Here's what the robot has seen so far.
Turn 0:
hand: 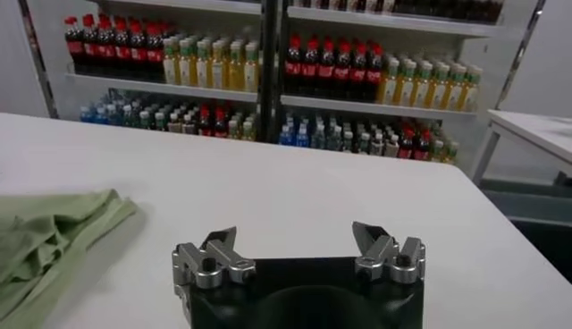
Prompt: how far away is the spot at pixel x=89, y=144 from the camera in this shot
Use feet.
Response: 1.9 feet

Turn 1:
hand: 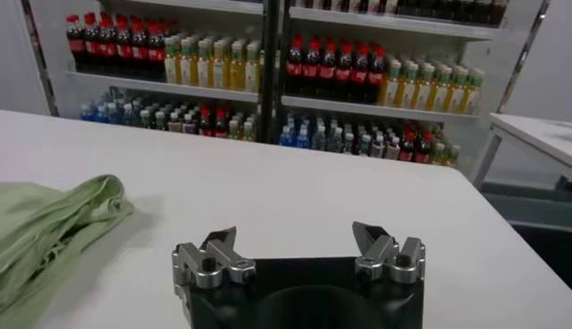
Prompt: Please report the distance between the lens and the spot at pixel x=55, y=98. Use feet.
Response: 4.6 feet

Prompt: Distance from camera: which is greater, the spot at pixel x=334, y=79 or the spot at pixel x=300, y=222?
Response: the spot at pixel x=334, y=79

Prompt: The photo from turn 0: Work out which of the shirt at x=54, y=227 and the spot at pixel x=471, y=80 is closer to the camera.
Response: the shirt at x=54, y=227

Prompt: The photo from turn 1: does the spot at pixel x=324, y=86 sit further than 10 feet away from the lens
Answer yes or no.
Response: no

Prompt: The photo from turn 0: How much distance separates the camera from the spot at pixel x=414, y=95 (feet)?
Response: 4.4 feet

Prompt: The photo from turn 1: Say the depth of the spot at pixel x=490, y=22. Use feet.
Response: 4.0 feet

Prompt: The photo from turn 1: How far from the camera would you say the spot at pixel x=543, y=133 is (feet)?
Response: 3.2 feet

